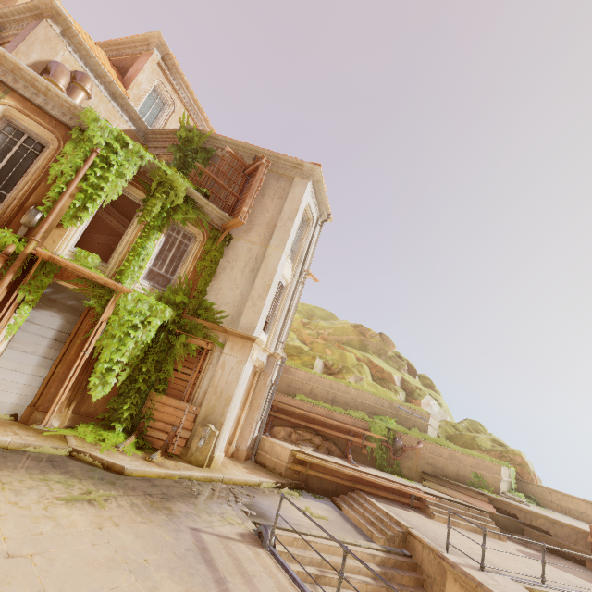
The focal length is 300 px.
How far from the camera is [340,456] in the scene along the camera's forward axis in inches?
561

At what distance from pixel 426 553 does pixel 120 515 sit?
782cm

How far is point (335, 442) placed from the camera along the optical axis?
48.2 feet

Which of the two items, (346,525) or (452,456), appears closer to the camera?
(346,525)

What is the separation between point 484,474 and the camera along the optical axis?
48.6 feet

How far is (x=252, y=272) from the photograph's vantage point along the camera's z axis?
1231 cm

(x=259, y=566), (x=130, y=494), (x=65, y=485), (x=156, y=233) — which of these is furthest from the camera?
(x=156, y=233)

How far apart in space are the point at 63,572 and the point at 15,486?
8.74ft

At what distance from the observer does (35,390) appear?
865cm

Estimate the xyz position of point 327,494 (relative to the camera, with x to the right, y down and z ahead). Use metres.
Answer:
(1.25, 7.77, 11.59)

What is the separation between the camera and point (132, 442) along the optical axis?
929 cm

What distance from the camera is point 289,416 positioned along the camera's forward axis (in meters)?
14.7

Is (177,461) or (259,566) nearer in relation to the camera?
(259,566)

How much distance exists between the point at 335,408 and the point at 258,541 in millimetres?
9959

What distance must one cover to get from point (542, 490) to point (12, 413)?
2469 cm

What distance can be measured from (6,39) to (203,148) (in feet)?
25.3

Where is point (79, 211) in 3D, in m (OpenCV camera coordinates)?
(-6.76, -2.64, 9.23)

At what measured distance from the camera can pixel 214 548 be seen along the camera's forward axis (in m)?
5.54

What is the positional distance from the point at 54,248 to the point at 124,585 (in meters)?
8.83

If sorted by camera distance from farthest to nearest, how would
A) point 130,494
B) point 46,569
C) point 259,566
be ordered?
point 130,494 → point 259,566 → point 46,569

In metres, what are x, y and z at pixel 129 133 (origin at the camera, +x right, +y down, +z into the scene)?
(-8.02, -7.80, 14.22)

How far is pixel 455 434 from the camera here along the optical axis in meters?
20.8

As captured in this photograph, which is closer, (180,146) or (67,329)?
(67,329)
